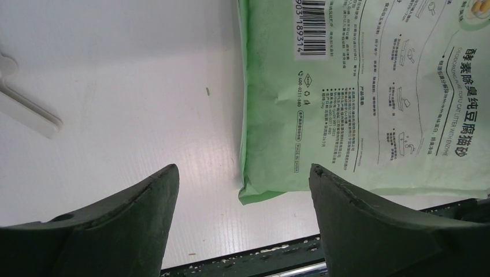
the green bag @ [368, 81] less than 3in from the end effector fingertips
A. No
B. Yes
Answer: A
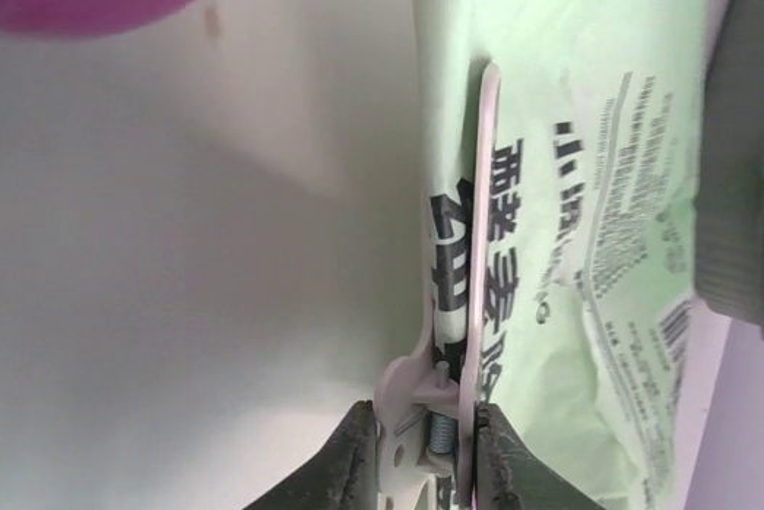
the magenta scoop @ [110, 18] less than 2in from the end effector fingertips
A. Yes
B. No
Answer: B
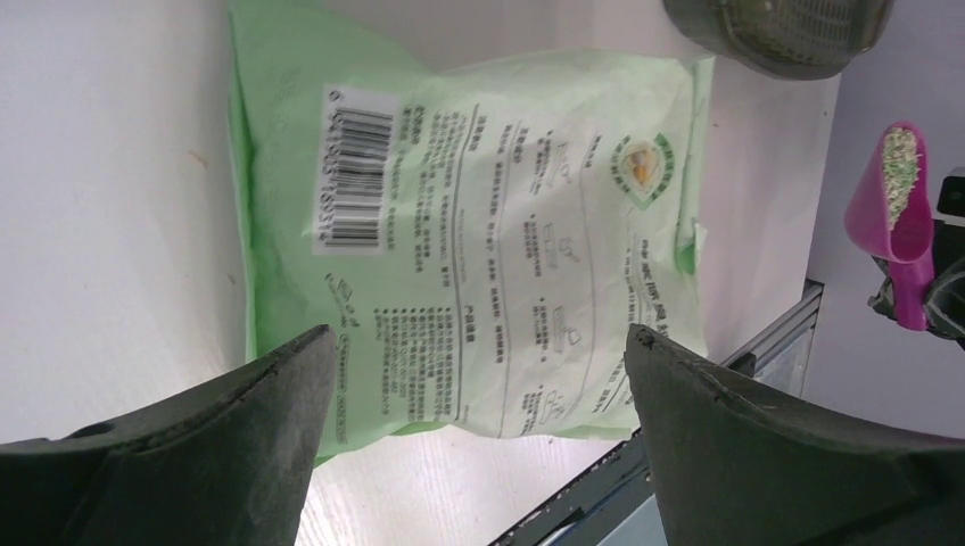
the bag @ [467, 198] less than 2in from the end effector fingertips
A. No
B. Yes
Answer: A
